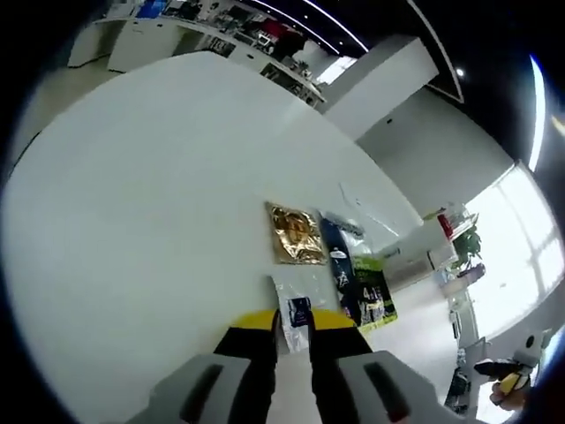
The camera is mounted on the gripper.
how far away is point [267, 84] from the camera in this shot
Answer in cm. 49.6
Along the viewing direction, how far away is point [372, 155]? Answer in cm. 287.8
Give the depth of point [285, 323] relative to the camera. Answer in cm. 12.0
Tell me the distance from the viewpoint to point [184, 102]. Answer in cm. 18.2
